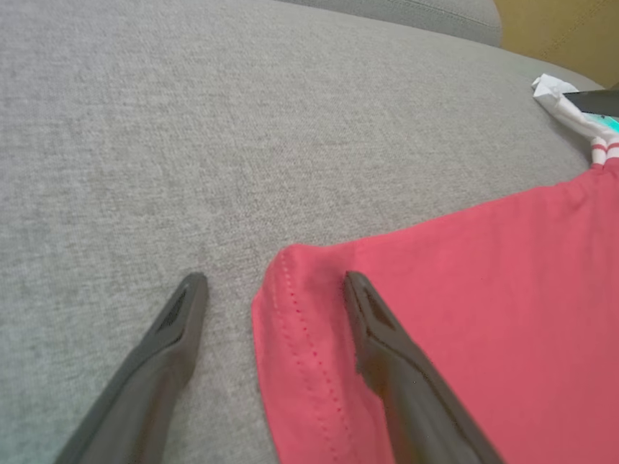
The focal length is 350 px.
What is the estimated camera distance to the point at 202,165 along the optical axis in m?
0.114

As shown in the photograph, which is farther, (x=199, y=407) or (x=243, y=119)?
(x=243, y=119)

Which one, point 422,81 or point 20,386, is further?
point 422,81

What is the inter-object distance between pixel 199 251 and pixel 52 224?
0.039 metres

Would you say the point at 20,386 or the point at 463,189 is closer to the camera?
the point at 20,386

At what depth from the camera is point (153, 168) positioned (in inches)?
4.18

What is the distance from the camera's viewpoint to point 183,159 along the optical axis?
0.113 metres

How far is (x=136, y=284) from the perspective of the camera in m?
0.087

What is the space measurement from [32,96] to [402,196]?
5.31 inches

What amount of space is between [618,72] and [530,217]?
2.591 feet

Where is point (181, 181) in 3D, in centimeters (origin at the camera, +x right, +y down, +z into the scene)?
(-4.0, -1.6, 10.8)

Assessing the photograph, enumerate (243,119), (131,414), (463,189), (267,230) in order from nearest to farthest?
(131,414), (267,230), (243,119), (463,189)

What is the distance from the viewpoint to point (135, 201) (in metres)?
0.098

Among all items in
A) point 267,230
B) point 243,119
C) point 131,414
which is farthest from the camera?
point 243,119

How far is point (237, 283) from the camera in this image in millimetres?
99

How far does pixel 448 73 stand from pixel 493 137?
0.053m

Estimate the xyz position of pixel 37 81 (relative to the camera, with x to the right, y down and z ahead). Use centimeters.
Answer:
(-8.7, -4.9, 10.6)

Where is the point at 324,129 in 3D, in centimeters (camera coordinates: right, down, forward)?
(0.6, -4.2, 14.9)

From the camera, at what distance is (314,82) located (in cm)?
16.5

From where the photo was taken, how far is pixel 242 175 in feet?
0.390

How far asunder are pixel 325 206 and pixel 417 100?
10.2 cm

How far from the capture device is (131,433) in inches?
2.19

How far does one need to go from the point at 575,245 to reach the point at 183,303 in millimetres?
185
